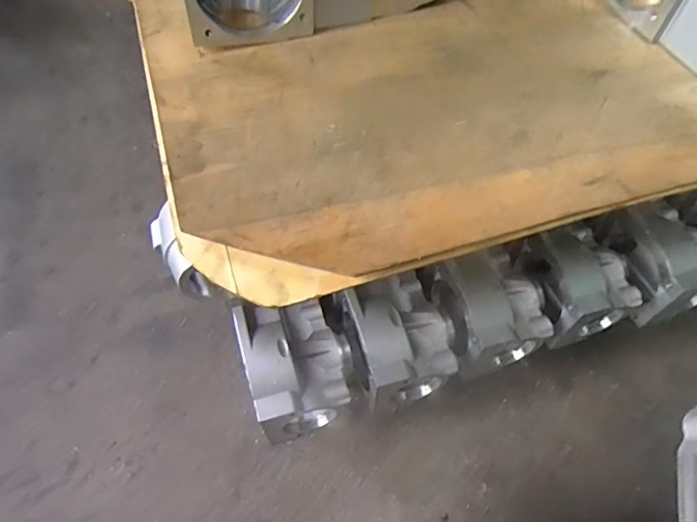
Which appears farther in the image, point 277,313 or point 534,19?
point 534,19

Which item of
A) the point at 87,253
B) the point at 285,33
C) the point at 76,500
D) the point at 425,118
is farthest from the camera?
the point at 87,253

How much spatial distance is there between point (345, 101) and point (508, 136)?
21.9cm

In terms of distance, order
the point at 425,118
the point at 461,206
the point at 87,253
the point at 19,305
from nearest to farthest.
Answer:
the point at 461,206 < the point at 425,118 < the point at 19,305 < the point at 87,253

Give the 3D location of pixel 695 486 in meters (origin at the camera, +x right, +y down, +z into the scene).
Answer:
(0.257, 0.167, 0.380)

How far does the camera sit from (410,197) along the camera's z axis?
0.590m

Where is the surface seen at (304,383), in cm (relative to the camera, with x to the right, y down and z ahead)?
(-6.0, 16.8, 68.0)

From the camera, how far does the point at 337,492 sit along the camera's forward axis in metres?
0.879

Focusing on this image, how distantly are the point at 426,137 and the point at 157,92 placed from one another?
36.5 cm

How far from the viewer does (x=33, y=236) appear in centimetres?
115.2

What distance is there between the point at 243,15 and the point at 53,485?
860 mm

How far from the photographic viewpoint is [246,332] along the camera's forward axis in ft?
2.297

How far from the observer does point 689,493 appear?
0.381 m

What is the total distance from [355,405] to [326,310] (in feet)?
0.715

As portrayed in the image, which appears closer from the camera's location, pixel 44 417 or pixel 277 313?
pixel 277 313

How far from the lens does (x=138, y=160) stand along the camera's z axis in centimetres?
118.8

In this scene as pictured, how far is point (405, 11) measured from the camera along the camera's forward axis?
800mm

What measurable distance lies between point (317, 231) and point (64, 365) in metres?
0.739

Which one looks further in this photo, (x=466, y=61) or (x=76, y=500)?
(x=76, y=500)

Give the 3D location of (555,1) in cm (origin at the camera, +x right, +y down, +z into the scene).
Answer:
(33.8, -42.6, 82.9)

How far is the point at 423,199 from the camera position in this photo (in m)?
0.588

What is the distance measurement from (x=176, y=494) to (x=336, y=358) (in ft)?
1.385

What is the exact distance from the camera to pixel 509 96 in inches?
27.00
